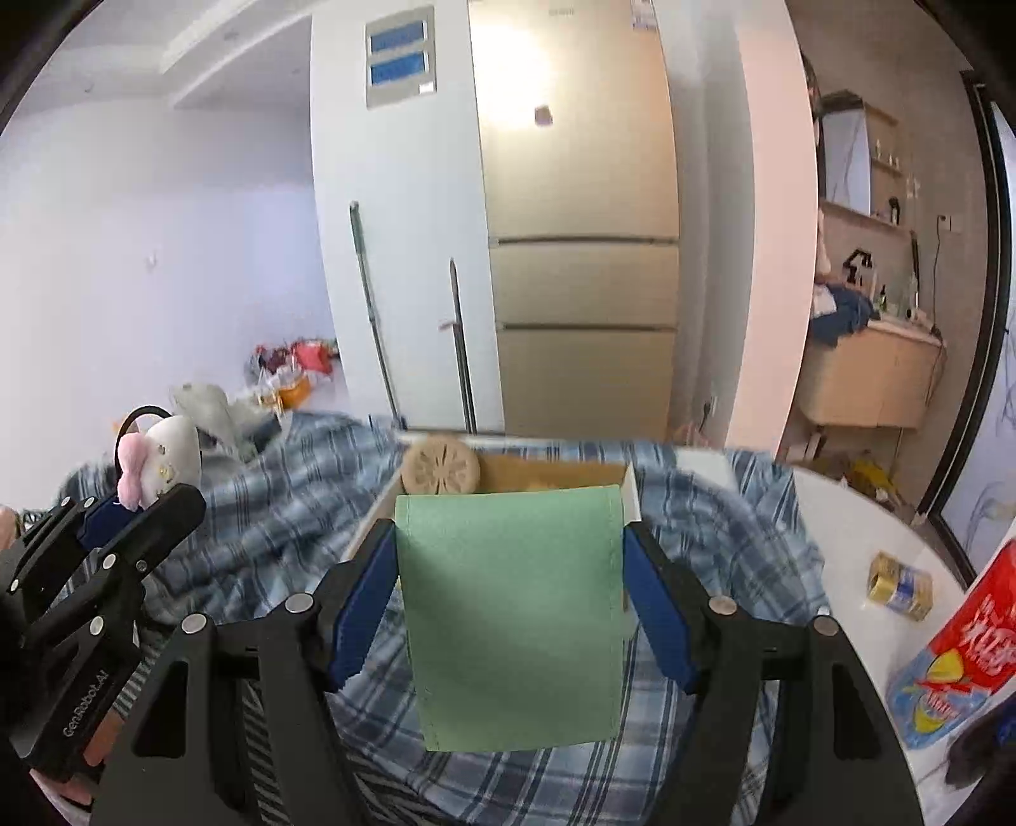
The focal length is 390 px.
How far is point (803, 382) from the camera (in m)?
1.113
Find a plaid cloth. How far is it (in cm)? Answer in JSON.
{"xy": [280, 523], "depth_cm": 35.2}
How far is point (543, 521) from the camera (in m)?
0.112
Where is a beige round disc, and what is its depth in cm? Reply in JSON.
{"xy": [439, 462], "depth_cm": 39.9}
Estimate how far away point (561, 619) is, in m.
0.109
